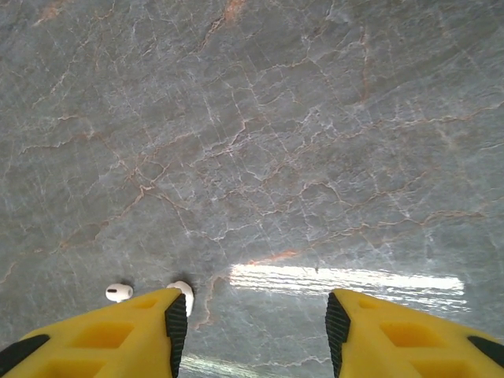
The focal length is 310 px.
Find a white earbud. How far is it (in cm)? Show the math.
Position in the image: (118, 293)
Opposite edges: (105, 292), (132, 292)
Size in the image = 132 - 105 = 27 px
True size: about 2.3 cm
Depth = focal length * true size / size in the image = 310 * 2.3 / 27 = 26.4 cm
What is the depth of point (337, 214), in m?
0.199
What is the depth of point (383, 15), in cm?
16.8
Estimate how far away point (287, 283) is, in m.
0.223
